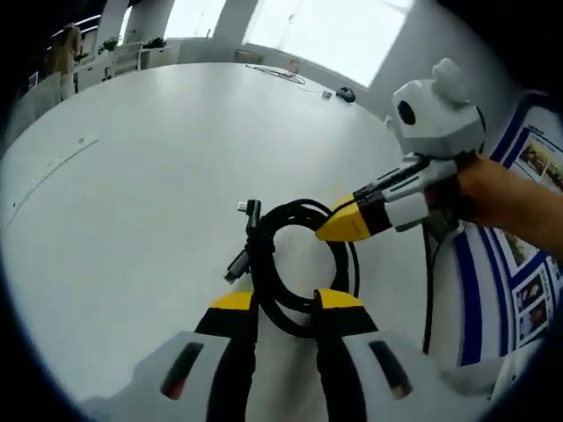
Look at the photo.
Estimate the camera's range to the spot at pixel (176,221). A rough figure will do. ~15 centimeters
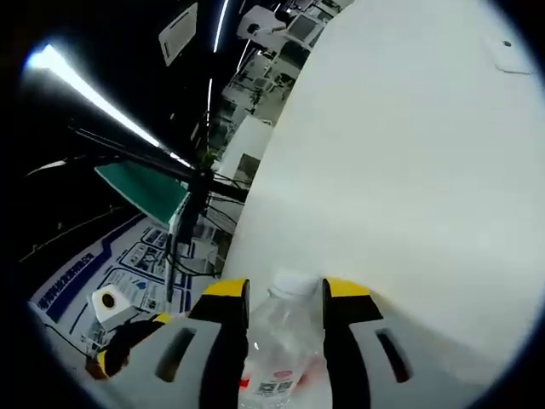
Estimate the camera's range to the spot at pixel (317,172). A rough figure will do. ~19 centimeters
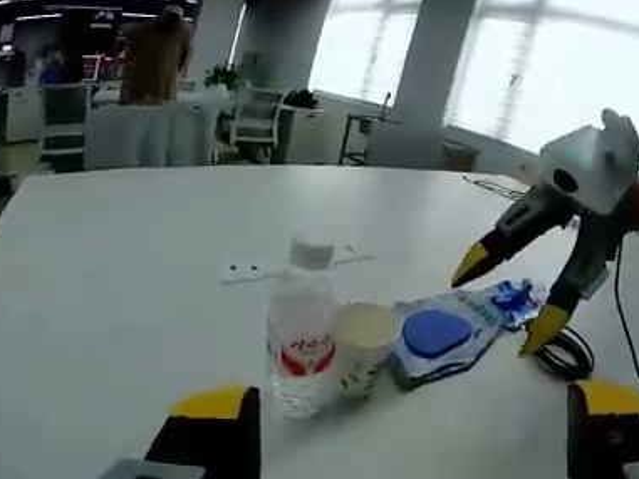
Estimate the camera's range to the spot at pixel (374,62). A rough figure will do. ~354 centimeters
